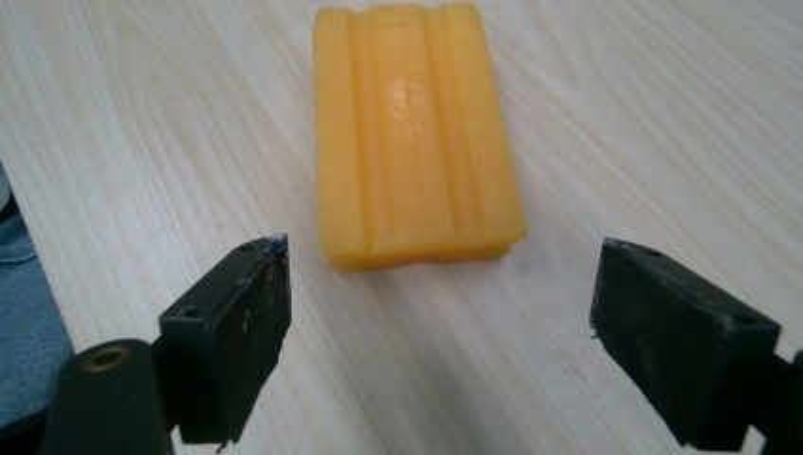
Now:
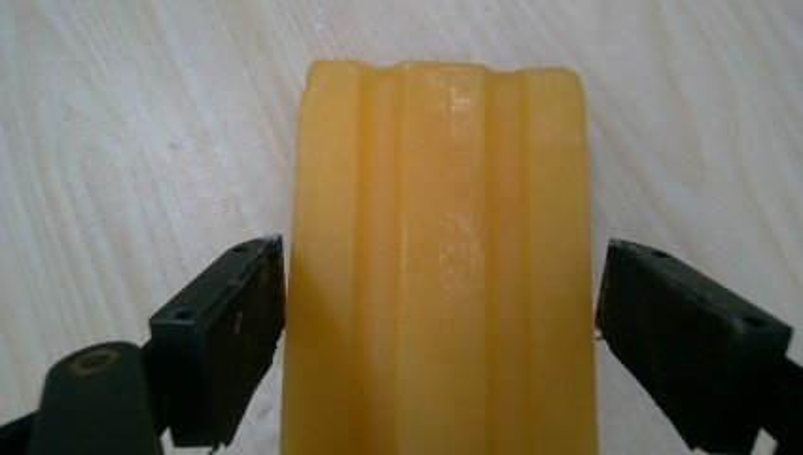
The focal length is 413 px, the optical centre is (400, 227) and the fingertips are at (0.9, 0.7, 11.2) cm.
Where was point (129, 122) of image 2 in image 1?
[190, 75]
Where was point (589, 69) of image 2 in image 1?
[487, 17]
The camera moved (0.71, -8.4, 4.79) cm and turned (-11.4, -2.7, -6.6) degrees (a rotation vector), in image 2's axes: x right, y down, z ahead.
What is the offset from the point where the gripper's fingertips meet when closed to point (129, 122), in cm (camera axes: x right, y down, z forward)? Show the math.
Same point in image 1: (190, 75)
Lens distortion: small
With the camera's turn undone = (190, 75) rotated by (11.4, 2.7, 6.6) degrees = (218, -47)
Disparity in y = -47 - 122 = -169 px
Pixels from centre = -47 - 227 = -274 px
Depth = (focal length * move down - pixels from centre * move ahead) / disparity = (413 * (-8.4) - (-274) * 4.79) / (-169) = (-3469.2 - (-1312.46)) / (-169) = -2156.74 / (-169) = 12.8 cm
Right of the camera = (x - centre x) * depth / focal length = (129 - 400) * 12.8 / 413 = -8.4 cm
Down from the camera = (y - centre y) * depth / focal length = (122 - 227) * 12.8 / 413 = -3.3 cm
From the fingertips = (right, down, depth) - fingertips = (-8.4, -3.3, 12.8) - (0.9, 0.7, 11.2) = (-9.3, -4.0, 1.6) cm
Between the fingers? no
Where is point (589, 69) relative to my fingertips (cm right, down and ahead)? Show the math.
Same point in image 1: (487, 17)
Lens distortion: small
With the camera's turn undone = (487, 17) rotated by (11.4, 2.7, 6.6) degrees = (553, -88)
Disparity in y = -88 - 69 = -157 px
Pixels from centre = -88 - 227 = -315 px
Depth = (focal length * move down - pixels from centre * move ahead) / disparity = (413 * (-8.4) - (-315) * 4.79) / (-157) = (-3469.2 - (-1508.85)) / (-157) = -1960.35 / (-157) = 12.5 cm
Right of the camera = (x - centre x) * depth / focal length = (589 - 400) * 12.5 / 413 = 5.7 cm
Down from the camera = (y - centre y) * depth / focal length = (69 - 227) * 12.5 / 413 = -4.8 cm
From the fingertips = (right, down, depth) - fingertips = (5.7, -4.8, 12.5) - (0.9, 0.7, 11.2) = (4.8, -5.5, 1.3) cm
Between the fingers? no
